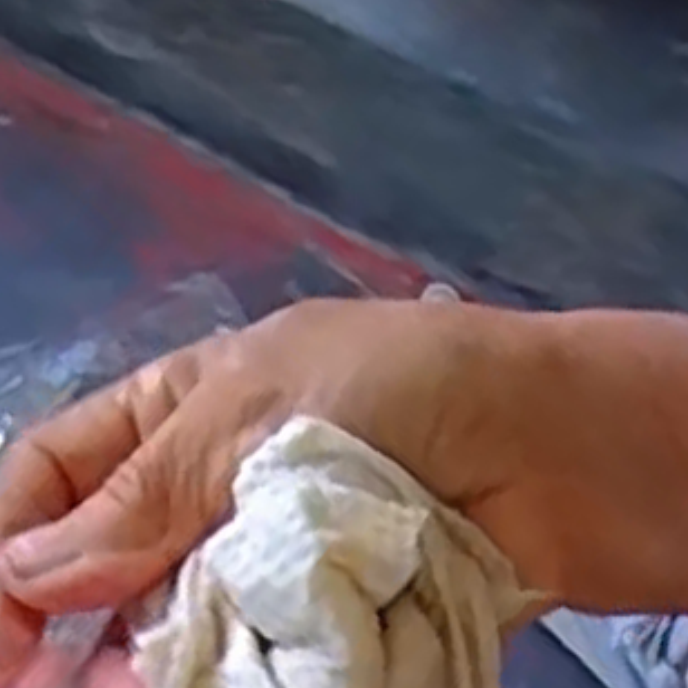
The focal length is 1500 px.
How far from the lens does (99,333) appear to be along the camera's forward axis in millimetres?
806

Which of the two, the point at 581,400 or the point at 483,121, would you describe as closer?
the point at 581,400

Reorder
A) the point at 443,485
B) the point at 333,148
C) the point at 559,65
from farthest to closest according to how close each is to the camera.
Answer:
the point at 333,148, the point at 559,65, the point at 443,485

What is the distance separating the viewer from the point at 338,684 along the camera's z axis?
23.9 cm

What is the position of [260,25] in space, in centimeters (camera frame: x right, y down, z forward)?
(-4.2, -15.7, 73.6)

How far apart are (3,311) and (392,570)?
59.5 centimetres

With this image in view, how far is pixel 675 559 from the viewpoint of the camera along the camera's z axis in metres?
0.283

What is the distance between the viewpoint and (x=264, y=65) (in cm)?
76.1

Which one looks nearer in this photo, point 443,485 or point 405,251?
point 443,485

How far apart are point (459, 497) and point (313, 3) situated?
0.475m

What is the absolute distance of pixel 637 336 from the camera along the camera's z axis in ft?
0.923

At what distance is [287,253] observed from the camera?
0.815 m

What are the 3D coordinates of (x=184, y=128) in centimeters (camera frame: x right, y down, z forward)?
(-9.1, -12.2, 85.1)

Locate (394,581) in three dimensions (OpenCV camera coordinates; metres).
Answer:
(0.008, 0.039, 0.256)

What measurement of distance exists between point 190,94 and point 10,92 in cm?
12.5

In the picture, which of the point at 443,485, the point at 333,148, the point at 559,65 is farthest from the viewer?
the point at 333,148

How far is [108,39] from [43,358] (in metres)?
0.177

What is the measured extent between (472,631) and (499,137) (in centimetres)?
45.4

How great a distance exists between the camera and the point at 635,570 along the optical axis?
0.922 feet

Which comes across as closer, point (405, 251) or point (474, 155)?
point (474, 155)

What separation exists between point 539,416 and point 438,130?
1.521 ft

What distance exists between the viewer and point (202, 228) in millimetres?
827

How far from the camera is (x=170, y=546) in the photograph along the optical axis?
0.883 ft
